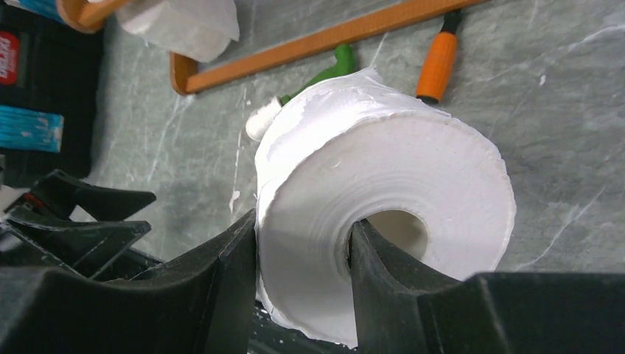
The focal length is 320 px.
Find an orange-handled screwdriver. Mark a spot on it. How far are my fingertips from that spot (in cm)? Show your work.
Where the fingertips would meet: at (305, 215), depth ~ 14.9 cm
Orange-handled screwdriver: at (441, 54), depth ~ 29.1 cm
Ahead = object depth - fingertip depth = 29.1 - 14.9 = 14.2 cm
Right of the fingertips ~ 11.9 cm
Down from the fingertips ~ -12.9 cm
Distance = sqrt(ahead**2 + right**2 + down**2) = sqrt(14.2**2 + 11.9**2 + (-12.9)**2) = 22.6 cm
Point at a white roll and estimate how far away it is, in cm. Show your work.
Position in the image: (365, 154)
Edge pixels: (259, 256), (480, 134)
Span in the image = sqrt((480 - 259)**2 + (256 - 134)**2) = 252 px
True span ~ 9.4 cm
Distance = focal length * true span / span in the image = 320 * 9.4 / 252 = 11.9 cm
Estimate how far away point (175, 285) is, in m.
0.061
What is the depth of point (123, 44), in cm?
58.9
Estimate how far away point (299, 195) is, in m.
0.117
